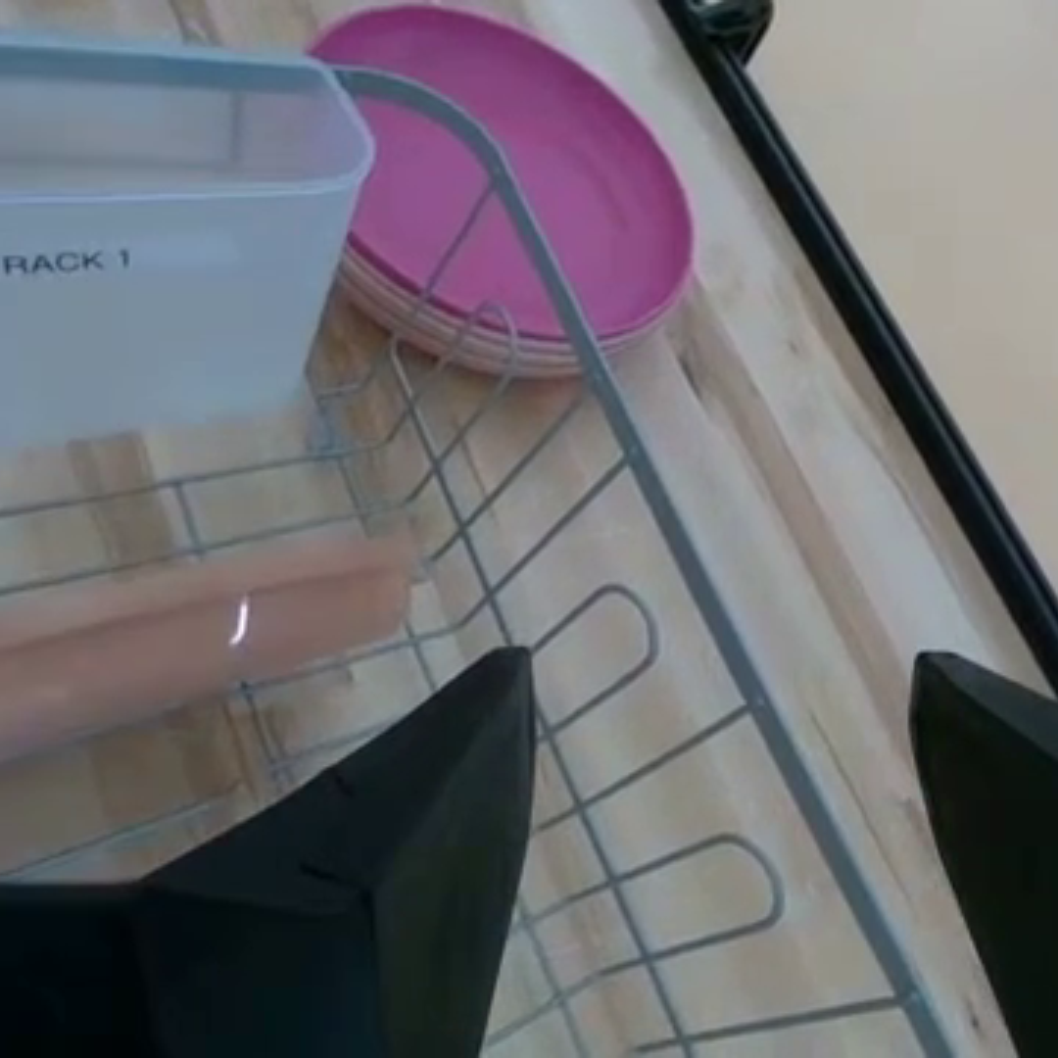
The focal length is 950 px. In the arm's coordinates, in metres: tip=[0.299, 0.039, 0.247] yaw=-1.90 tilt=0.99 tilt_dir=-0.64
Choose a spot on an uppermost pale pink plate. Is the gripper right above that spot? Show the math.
Uppermost pale pink plate: at (586, 157)
Going straight down, the gripper lands at: (340, 971)
Offset right in the picture ≈ 0.050 m
Offset up in the picture ≈ 0.380 m
Picture right, in the arm's axes = (cos(yaw), sin(yaw)) = (cos(-1.90), sin(-1.90)) = (-0.323, -0.946)
Picture up, in the arm's axes = (-sin(yaw), cos(yaw)) = (0.946, -0.323)
Move = offset right · picture right + offset up · picture up = 0.050 · (-0.323, -0.946) + 0.380 · (0.946, -0.323) = (0.343, -0.170) m
New position = tip + move = (0.299, 0.039) + (0.343, -0.170) = (0.642, -0.131) m
Distance to move = √(0.343² + (-0.170)²) = 0.383 m
Lined up (within 0.02 m)? 0.383 ≥ 0.02, so no
